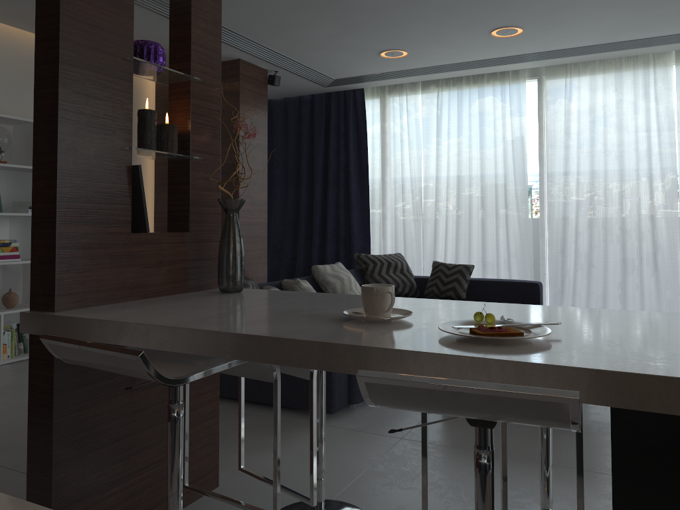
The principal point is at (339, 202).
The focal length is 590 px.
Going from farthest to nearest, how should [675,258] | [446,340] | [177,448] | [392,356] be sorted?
[675,258] → [177,448] → [446,340] → [392,356]

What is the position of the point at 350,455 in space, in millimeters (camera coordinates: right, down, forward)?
(48, 1104, 2563)

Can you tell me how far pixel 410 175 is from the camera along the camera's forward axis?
6409 millimetres

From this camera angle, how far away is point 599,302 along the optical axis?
5486 mm

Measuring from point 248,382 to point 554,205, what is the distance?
3680 mm

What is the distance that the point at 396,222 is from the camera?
647cm

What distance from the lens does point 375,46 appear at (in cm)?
506

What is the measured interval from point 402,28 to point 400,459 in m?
3.25

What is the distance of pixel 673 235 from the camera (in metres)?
5.22

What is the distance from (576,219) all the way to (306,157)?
305 centimetres

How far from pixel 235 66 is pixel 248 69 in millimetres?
138

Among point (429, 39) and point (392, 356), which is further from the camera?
point (429, 39)

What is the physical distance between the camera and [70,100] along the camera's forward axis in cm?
170

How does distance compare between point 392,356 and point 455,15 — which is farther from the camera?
point 455,15

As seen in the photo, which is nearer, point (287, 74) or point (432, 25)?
point (432, 25)

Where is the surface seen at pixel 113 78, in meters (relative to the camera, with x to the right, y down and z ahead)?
(-0.71, -0.39, 1.84)

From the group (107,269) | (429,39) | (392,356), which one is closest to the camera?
(392,356)

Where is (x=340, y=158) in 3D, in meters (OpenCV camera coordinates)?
(0.00, -0.51, 6.72)

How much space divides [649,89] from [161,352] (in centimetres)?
519

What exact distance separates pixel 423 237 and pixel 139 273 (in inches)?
184

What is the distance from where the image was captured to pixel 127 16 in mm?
1899

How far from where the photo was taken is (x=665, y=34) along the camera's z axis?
478 cm

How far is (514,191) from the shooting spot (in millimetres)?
5915
